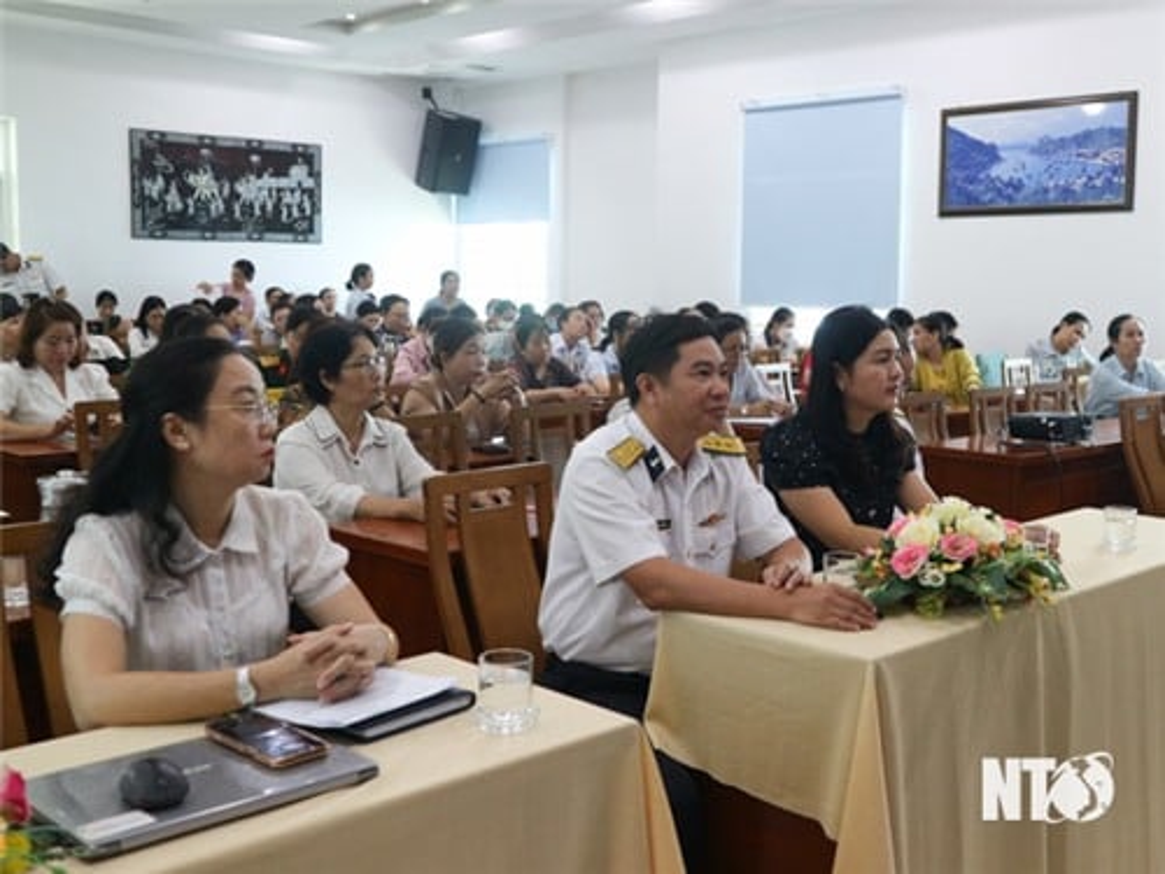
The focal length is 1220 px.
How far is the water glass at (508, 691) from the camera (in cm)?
159.7
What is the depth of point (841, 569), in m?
2.253
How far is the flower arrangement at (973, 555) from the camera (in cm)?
204.7
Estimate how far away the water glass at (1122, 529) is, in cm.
256.2
